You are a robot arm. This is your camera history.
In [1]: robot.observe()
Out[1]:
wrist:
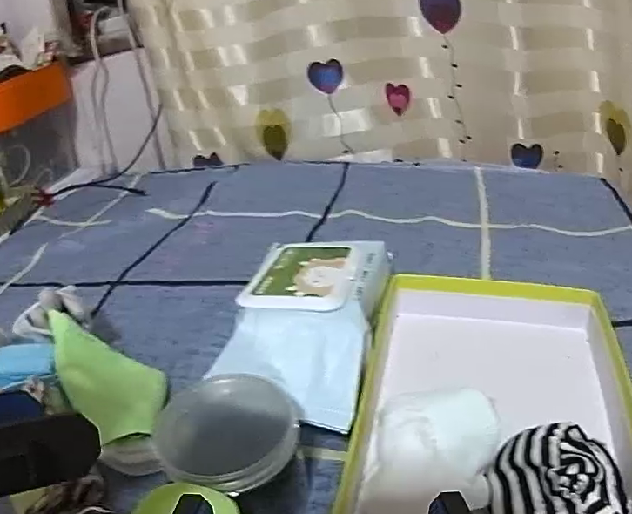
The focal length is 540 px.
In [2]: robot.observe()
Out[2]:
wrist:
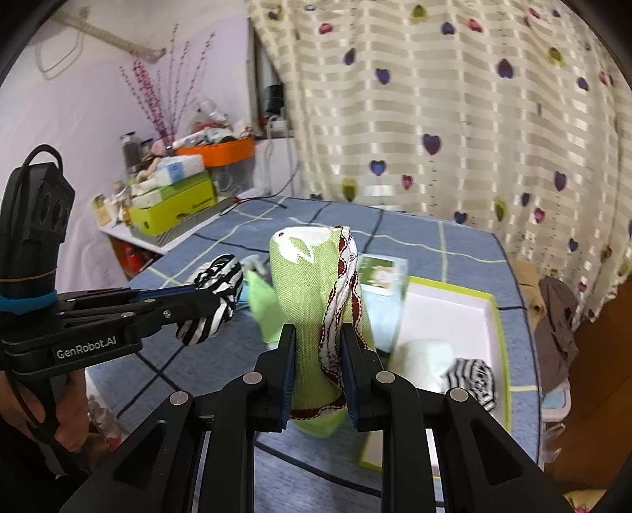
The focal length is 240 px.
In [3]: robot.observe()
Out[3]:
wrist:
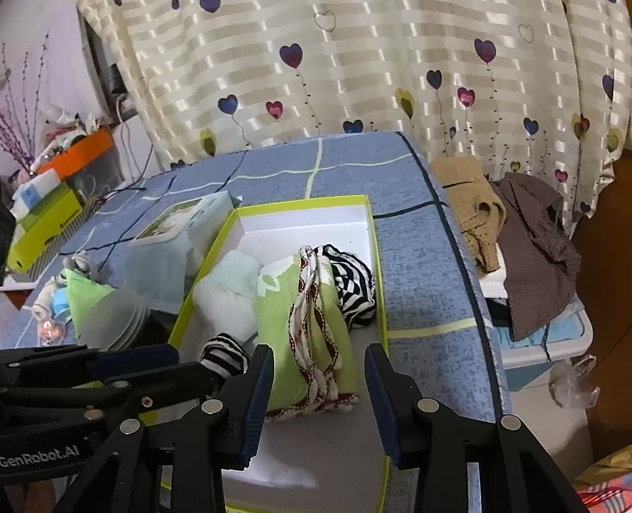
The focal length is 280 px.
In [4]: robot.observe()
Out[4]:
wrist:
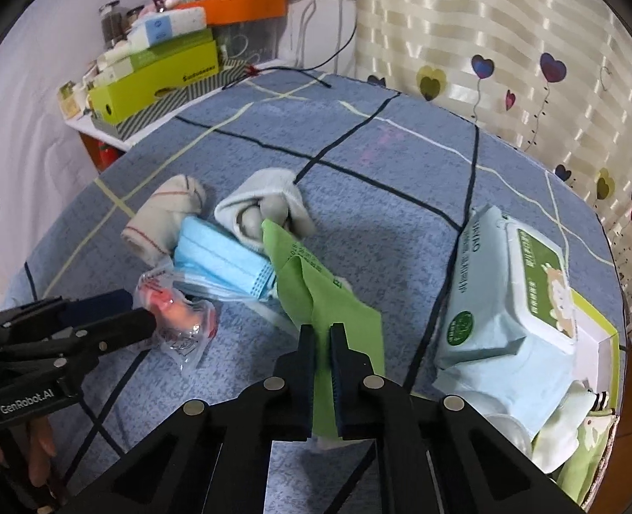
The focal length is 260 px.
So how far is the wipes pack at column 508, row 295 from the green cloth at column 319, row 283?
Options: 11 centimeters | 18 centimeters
11 centimeters
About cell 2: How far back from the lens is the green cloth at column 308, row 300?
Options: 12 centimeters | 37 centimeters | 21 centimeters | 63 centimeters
12 centimeters
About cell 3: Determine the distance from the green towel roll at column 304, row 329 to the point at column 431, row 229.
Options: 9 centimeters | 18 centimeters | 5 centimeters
18 centimeters
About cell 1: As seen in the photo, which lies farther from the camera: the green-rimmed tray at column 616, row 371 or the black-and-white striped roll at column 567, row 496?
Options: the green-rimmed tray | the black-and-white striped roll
the green-rimmed tray
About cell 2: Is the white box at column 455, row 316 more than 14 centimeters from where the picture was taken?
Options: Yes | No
Yes
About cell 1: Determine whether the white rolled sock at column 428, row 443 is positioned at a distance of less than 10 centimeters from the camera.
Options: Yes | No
No
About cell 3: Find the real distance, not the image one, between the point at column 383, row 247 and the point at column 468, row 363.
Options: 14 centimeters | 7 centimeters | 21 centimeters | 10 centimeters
14 centimeters
